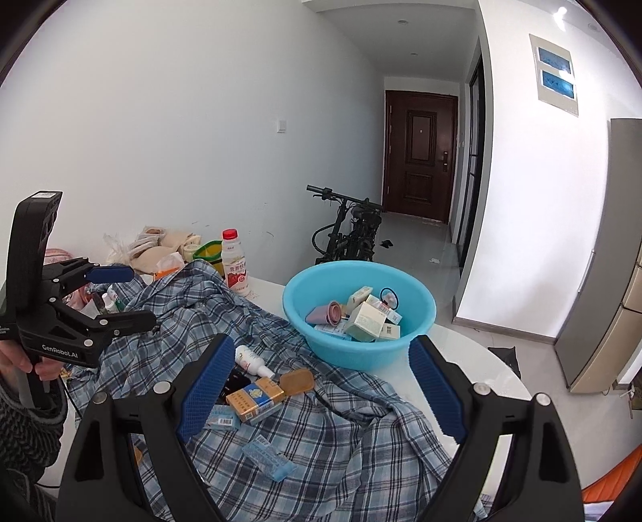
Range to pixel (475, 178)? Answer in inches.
Close to 77.2 in.
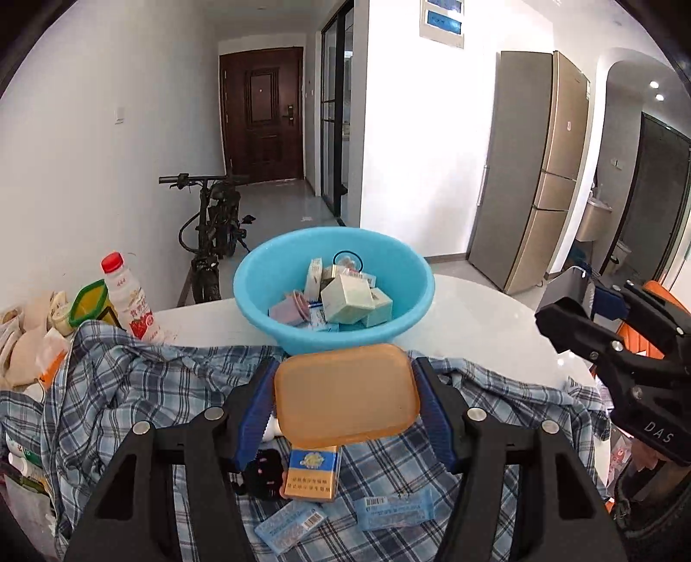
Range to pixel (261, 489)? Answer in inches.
Close to 8.6 in.
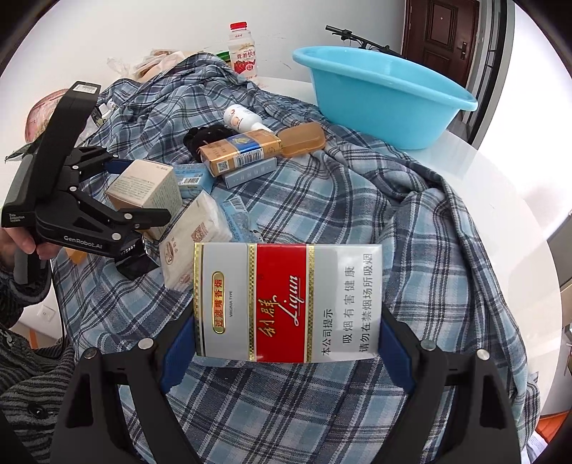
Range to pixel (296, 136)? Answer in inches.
Close to 10.1 in.
